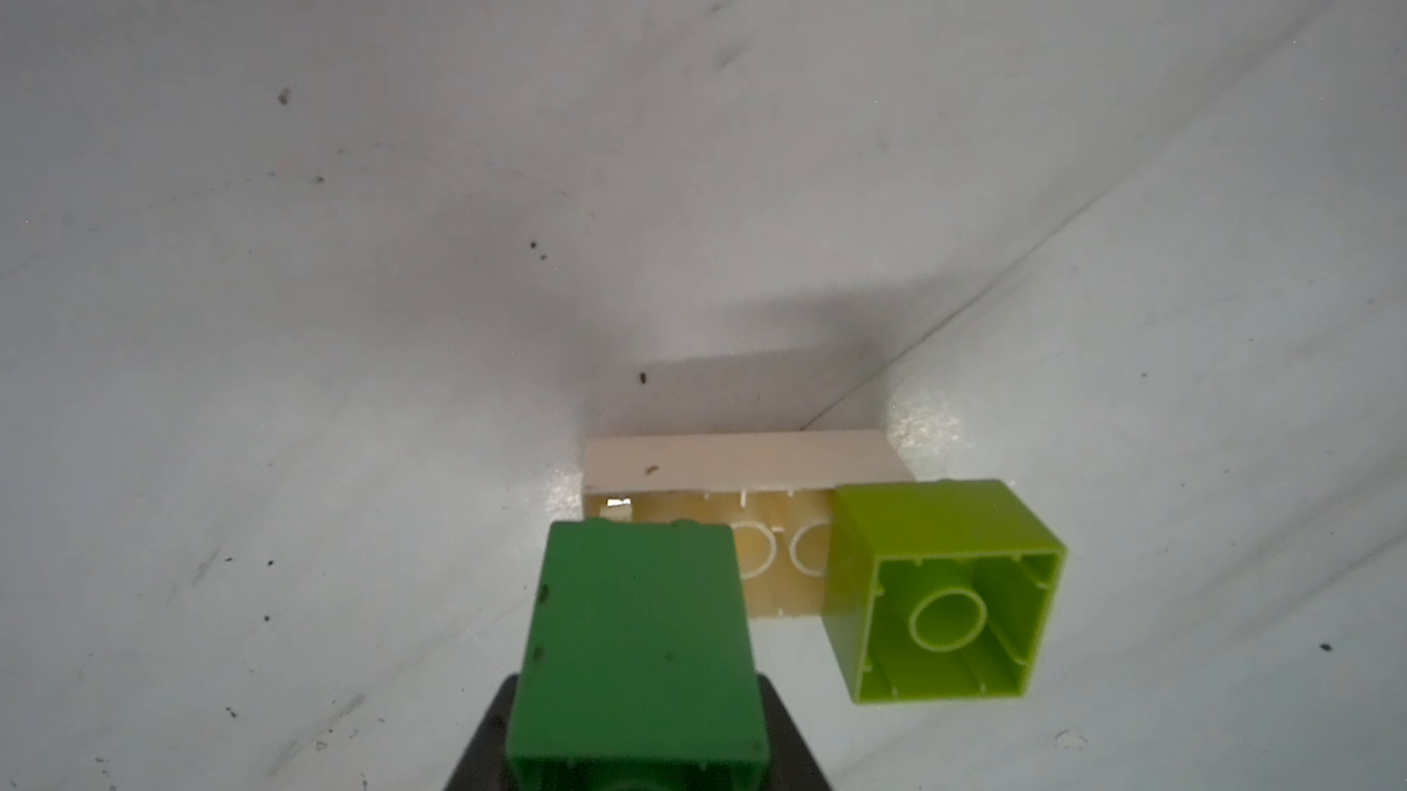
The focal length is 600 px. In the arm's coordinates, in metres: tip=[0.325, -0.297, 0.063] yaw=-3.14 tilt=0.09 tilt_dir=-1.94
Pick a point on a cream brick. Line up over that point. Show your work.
Cream brick: at (717, 467)
Going straight down, the gripper lands at: (641, 711)
Offset right in the picture ≈ 0.016 m
Offset up in the picture ≈ 0.022 m
Picture right, in the arm's axes = (cos(yaw), sin(yaw)) = (cos(-3.14), sin(-3.14)) = (-1.000, -0.002)
Picture up, in the arm's axes = (-sin(yaw), cos(yaw)) = (0.002, -1.000)
Move = offset right × picture right + offset up × picture up = 0.016 × (-1.000, -0.002) + 0.022 × (0.002, -1.000) = (-0.016, -0.022) m
New position = tip + move = (0.325, -0.297) + (-0.016, -0.022) = (0.309, -0.319) m
Length of the move = √((-0.016)² + (-0.022)²) = 0.027 m
Lined up already (within 0.02 m)? 0.027 ≥ 0.02, so no
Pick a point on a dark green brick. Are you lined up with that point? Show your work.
Dark green brick: at (638, 646)
Going straight down, the gripper lands at: (641, 711)
Offset right in the picture ≈ -0.001 m
Offset up in the picture ≈ 0.016 m
Picture right, in the arm's axes = (cos(yaw), sin(yaw)) = (cos(-3.14), sin(-3.14)) = (-1.000, -0.002)
Picture up, in the arm's axes = (-sin(yaw), cos(yaw)) = (0.002, -1.000)
Move = offset right × picture right + offset up × picture up = -0.001 × (-1.000, -0.002) + 0.016 × (0.002, -1.000) = (0.001, -0.016) m
New position = tip + move = (0.325, -0.297) + (0.001, -0.016) = (0.326, -0.313) m
Length of the move = √(0.001² + (-0.016)²) = 0.016 m
Lined up (within 0.02 m)? 0.016 < 0.02, so yes
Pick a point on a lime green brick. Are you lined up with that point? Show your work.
Lime green brick: at (942, 591)
Going straight down, the gripper lands at: (641, 711)
Offset right in the picture ≈ 0.050 m
Offset up in the picture ≈ 0.014 m
Picture right, in the arm's axes = (cos(yaw), sin(yaw)) = (cos(-3.14), sin(-3.14)) = (-1.000, -0.002)
Picture up, in the arm's axes = (-sin(yaw), cos(yaw)) = (0.002, -1.000)
Move = offset right × picture right + offset up × picture up = 0.050 × (-1.000, -0.002) + 0.014 × (0.002, -1.000) = (-0.050, -0.014) m
New position = tip + move = (0.325, -0.297) + (-0.050, -0.014) = (0.275, -0.311) m
Length of the move = √((-0.050)² + (-0.014)²) = 0.052 m
Lined up (within 0.02 m)? 0.052 ≥ 0.02, so no
